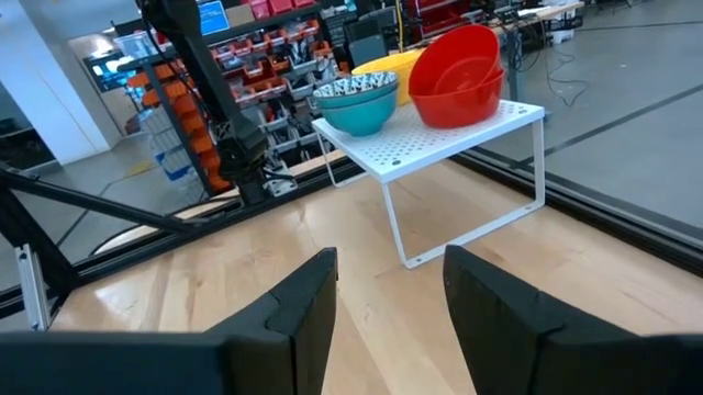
> What's the distance from my viewpoint to the spot at [664, 35] in millimeters? Reply in plain English.
Estimated at 3798 mm.
> How far off is the spot at [357, 105] from whoever took this picture in millimeters? Reply in plain English.
The depth is 444 mm.
> Tell me by how much the spot at [631, 140] is farther from the camera than the spot at [676, 278]. (Unit: millimeters) Reply in plain English.
By about 1919 mm.
> Depth reading at the spot at [281, 298] in millimeters? Reply in plain English.
It's roughly 70 mm from the lens.
> Which is at a greater distance from the camera, the spot at [8, 61] or the spot at [444, 185]? Reply in plain English.
The spot at [8, 61] is farther.
